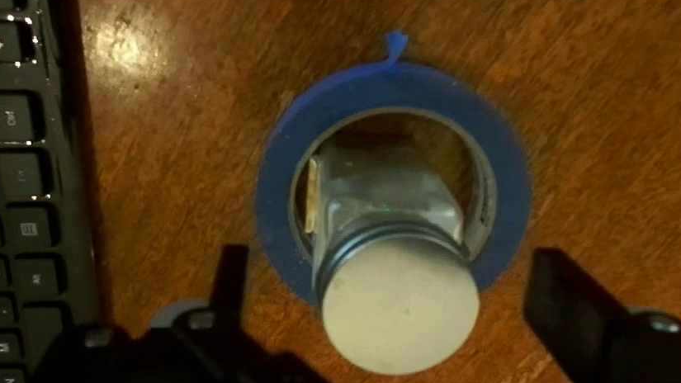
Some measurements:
In this image, the depth of the spot at pixel (633, 67) is roughly 25.3 cm.
The vector from the silver lid at (400, 305) to the container at (385, 182) has a length of 4.9 cm.
The silver lid at (400, 305) lies at roughly 16.5 cm from the camera.
From where the picture was taken, the container at (385, 182) is about 20.0 cm away.
The image puts the blue tape roll at (394, 87) at a depth of 22.8 cm.
